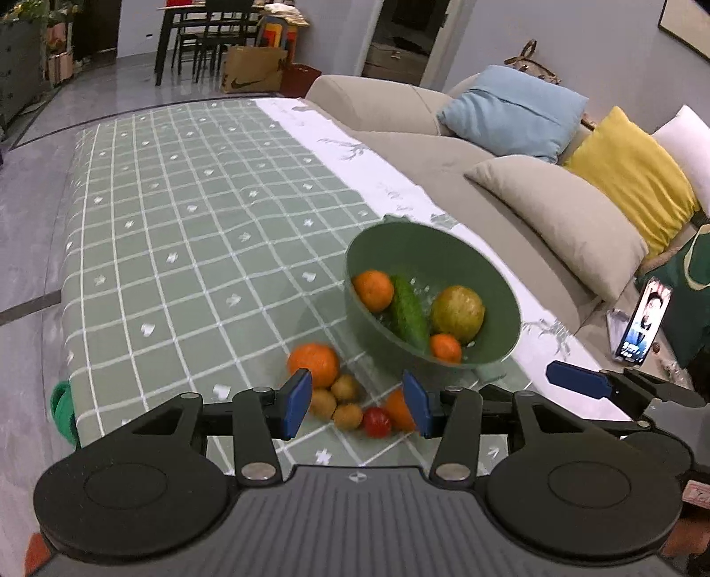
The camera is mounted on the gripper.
Prompt: What's the 3D distance pixel [521, 511] to pixel [353, 298]?
(A) 1.72 meters (B) 0.46 meters (C) 0.24 meters (D) 0.89 meters
Response: C

Prompt: In three-dimensional space, how far apart are pixel [396, 284] and pixel [380, 54]?
(A) 1.23 meters (B) 3.44 meters (C) 2.05 meters (D) 5.76 meters
Response: B

Prompt: I'm trying to tell which is farther from the camera, pixel [226, 53] or pixel [396, 284].
(A) pixel [226, 53] (B) pixel [396, 284]
Response: A

Prompt: How much distance separates the camera from pixel [353, 298]?
(A) 0.28 meters (B) 0.14 meters
Response: A

Prompt: Please estimate how far pixel [377, 49] lies from pixel [168, 61].
(A) 1.61 meters (B) 2.31 meters
Response: B

Prompt: Is the gap between the camera and pixel [377, 49] smaller than 1.3 meters?
(A) Yes (B) No
Response: B

Prompt: I want the one farther from the camera, pixel [380, 54] or pixel [521, 511].
(A) pixel [380, 54] (B) pixel [521, 511]
Response: A

Prompt: Find the distance between pixel [168, 61] and the camera.
(A) 2.53 meters (B) 3.55 meters
Response: A

